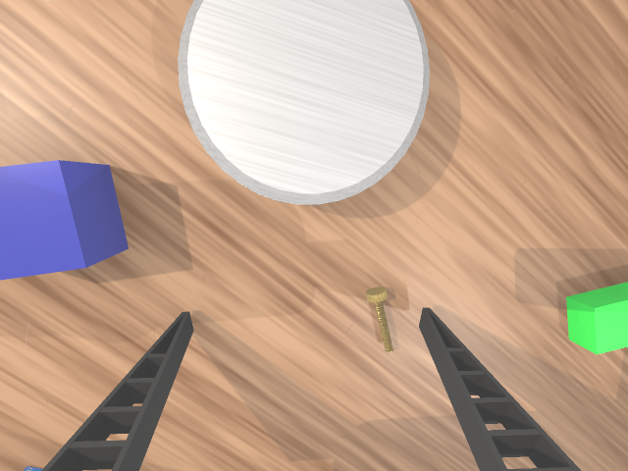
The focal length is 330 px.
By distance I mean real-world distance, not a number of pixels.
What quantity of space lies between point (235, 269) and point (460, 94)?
0.422ft

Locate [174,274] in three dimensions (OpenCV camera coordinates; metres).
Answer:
(-0.063, 0.017, 0.148)

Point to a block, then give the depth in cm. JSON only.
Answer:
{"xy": [57, 218], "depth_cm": 10.9}

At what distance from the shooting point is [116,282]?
0.478 ft

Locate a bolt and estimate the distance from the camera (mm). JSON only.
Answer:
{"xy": [378, 297], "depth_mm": 149}

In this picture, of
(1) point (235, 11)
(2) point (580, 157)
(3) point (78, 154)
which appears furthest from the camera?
(2) point (580, 157)

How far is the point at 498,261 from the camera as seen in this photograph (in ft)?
0.536

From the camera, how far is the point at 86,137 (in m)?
0.135

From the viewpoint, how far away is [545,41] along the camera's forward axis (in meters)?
0.148

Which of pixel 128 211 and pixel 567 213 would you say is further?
pixel 567 213

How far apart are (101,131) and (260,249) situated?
0.266 ft

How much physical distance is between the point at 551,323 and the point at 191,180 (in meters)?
0.193

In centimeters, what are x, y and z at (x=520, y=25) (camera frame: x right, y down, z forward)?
(9.2, -9.3, 14.6)

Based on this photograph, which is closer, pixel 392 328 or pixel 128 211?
pixel 128 211

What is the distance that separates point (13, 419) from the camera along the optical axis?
5.93 inches

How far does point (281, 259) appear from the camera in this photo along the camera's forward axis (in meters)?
0.152

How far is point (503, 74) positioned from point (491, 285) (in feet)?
0.325

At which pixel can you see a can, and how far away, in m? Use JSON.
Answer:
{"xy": [304, 91], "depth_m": 0.108}

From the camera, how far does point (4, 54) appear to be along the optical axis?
0.127 metres

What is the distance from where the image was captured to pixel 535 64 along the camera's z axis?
0.149 m
